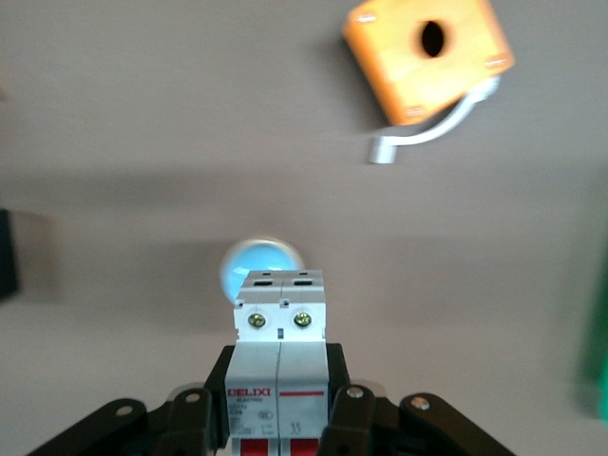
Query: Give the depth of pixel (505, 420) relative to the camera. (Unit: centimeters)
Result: 36.6 cm
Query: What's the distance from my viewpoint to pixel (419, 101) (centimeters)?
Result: 23.2 cm
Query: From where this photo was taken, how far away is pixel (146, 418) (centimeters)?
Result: 11.0 cm
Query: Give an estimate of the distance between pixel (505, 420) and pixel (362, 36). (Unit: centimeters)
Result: 38.0 cm
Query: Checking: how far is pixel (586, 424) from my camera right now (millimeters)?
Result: 370 mm
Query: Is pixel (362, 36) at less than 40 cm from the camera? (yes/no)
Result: yes
